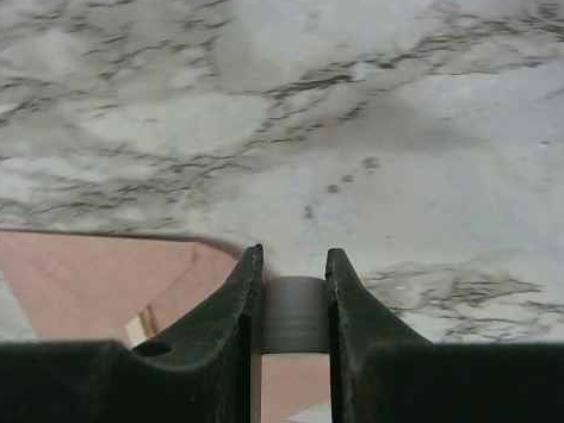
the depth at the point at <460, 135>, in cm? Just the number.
16.6
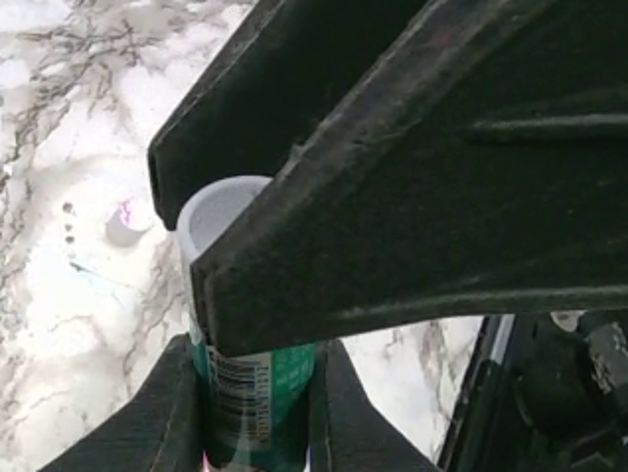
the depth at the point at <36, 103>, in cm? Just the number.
44.6
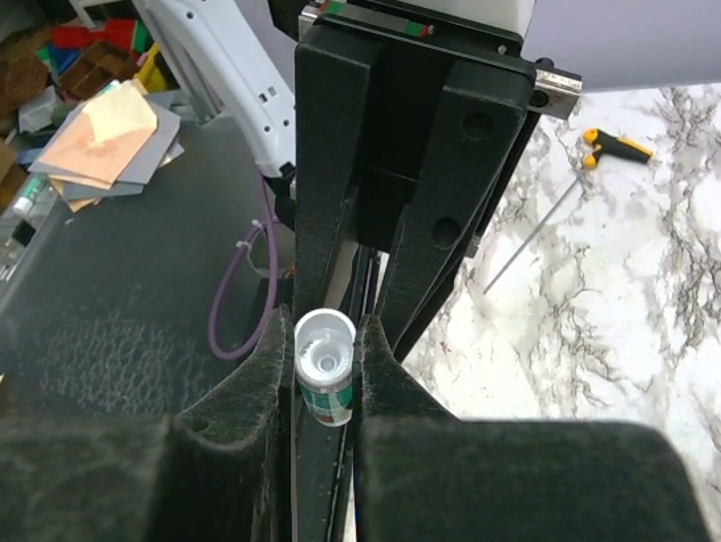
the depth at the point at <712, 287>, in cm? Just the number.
48.8
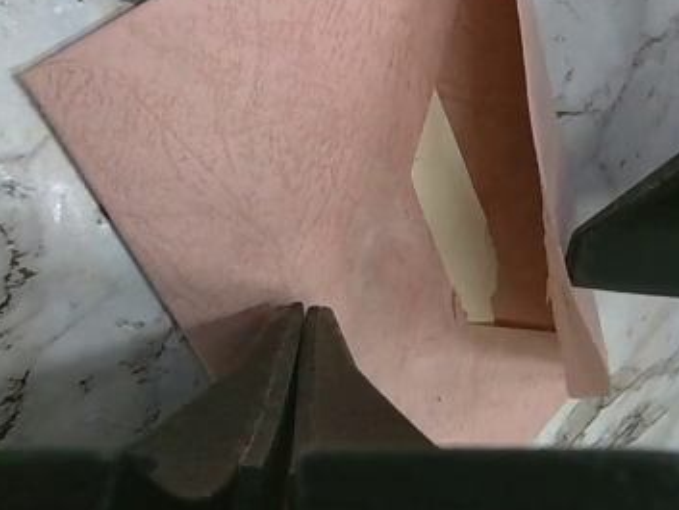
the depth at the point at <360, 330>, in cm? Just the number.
16.8
